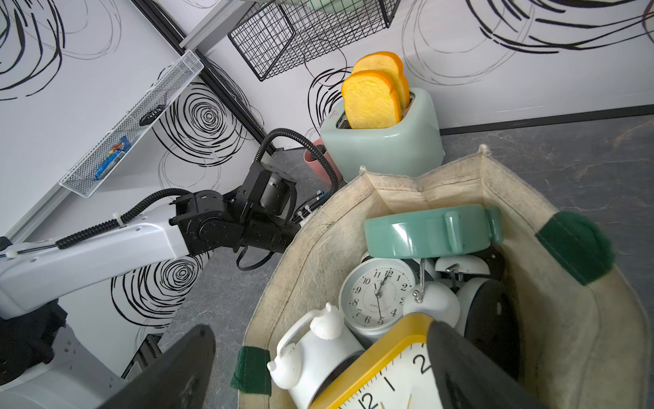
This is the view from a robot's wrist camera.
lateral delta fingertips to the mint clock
right by 9.7 centimeters
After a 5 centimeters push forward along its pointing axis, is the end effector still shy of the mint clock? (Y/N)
Y
